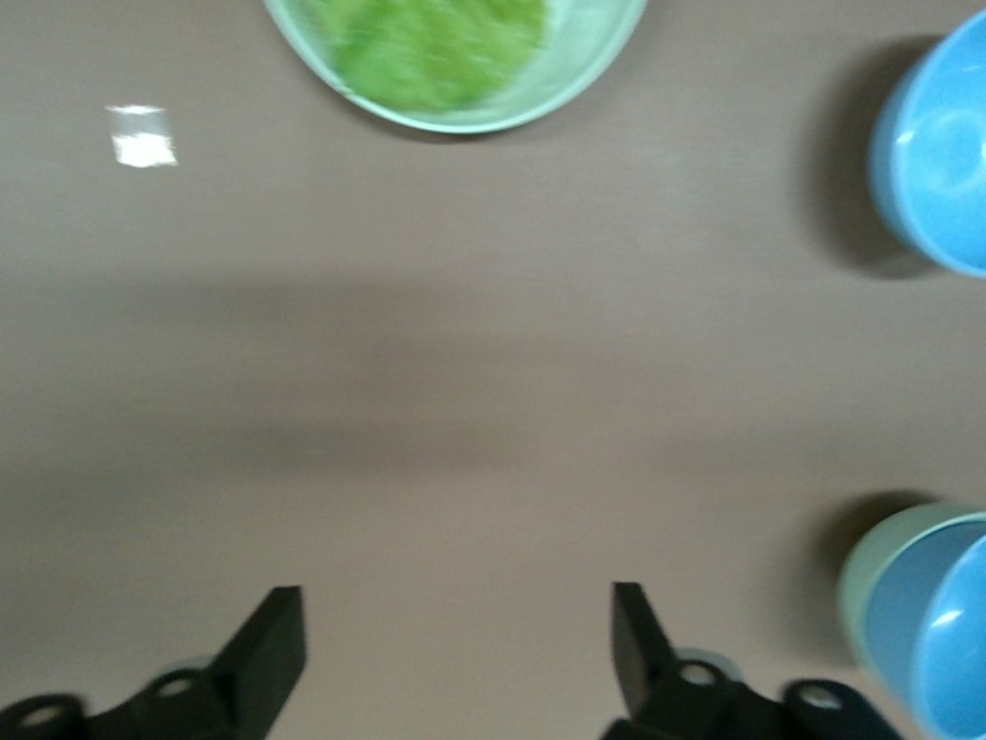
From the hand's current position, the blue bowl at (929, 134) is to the right.
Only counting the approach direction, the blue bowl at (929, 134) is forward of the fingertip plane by 7 inches.
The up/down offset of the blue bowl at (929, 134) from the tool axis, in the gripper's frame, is 7 inches up.
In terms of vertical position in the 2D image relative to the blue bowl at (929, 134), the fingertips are further down.
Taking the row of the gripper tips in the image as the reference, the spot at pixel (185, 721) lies below it.
